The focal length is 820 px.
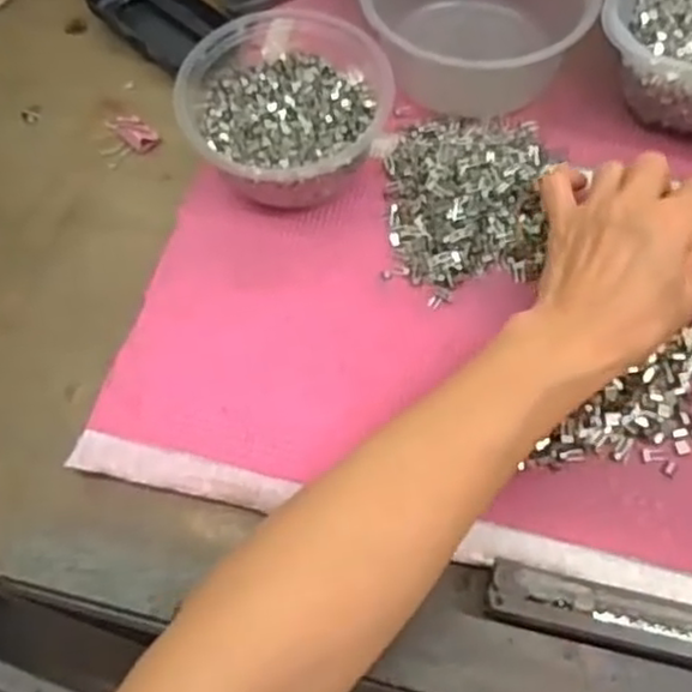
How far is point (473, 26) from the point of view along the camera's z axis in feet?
1.647

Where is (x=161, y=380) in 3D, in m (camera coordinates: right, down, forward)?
(-0.094, 0.017, 0.426)

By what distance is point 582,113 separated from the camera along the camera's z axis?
49.1 centimetres

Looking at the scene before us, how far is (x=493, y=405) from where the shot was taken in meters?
0.348

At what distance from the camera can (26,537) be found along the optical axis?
411mm

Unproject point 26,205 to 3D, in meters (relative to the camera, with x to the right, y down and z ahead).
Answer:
(-0.190, -0.084, 0.495)

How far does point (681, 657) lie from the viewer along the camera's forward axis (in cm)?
35.1

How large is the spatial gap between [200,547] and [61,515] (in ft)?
0.232

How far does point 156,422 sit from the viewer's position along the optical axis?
1.370 ft

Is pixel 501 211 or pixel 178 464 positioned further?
pixel 501 211

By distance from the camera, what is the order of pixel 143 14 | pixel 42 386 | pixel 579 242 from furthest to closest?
pixel 143 14, pixel 42 386, pixel 579 242

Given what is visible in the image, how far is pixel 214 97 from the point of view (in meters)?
0.462

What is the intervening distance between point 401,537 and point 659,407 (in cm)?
16.4

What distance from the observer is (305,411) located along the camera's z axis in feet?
1.403

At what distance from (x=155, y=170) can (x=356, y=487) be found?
0.278 meters

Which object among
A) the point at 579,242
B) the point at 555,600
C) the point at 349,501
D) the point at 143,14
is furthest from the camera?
the point at 143,14

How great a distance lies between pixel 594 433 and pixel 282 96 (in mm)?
259

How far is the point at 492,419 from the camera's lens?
1.137ft

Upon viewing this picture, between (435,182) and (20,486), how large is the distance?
269 millimetres

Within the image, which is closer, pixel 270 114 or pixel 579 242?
pixel 579 242

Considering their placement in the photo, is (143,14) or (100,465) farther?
(143,14)

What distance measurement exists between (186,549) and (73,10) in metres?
0.385

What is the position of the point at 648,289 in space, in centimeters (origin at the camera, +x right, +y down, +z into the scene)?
(14.1, -2.6, 37.6)
